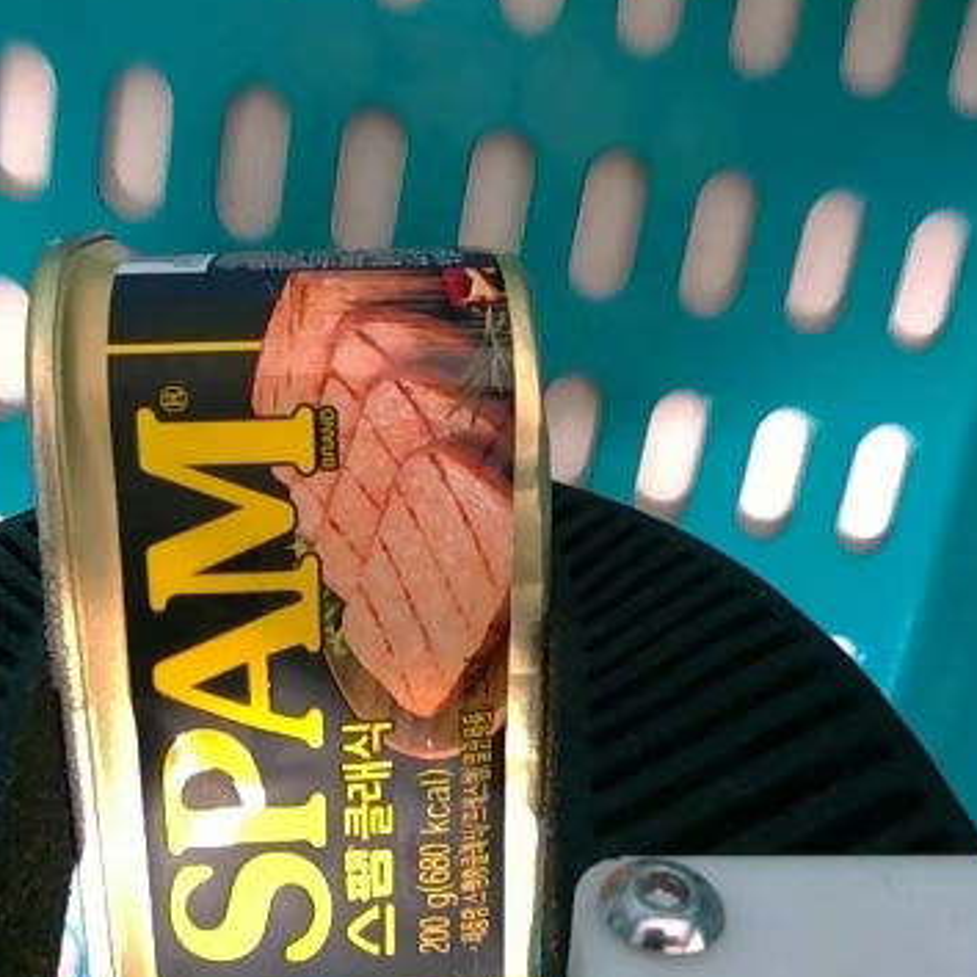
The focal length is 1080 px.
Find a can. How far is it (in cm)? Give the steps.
Position in the image: (293, 462)
Edge pixels: (54, 659), (546, 614)
Size in pixels = √((546 − 54)² + (659 − 614)²) = 494 px
Physical size ≈ 4.7 cm
Depth = focal length × physical size ÷ size in pixels = 1080 × 4.7 ÷ 494 = 10.3 cm
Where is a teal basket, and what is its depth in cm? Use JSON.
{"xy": [870, 150], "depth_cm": 16.5}
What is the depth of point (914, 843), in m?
0.08
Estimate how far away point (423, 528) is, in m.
0.10
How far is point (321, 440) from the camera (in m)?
0.10
